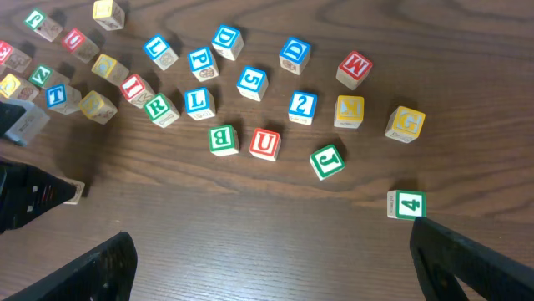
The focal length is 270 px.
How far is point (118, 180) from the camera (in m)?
0.371
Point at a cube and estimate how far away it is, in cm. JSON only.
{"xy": [406, 118], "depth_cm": 30.7}
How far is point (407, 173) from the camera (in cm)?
32.4
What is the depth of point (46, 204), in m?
0.307
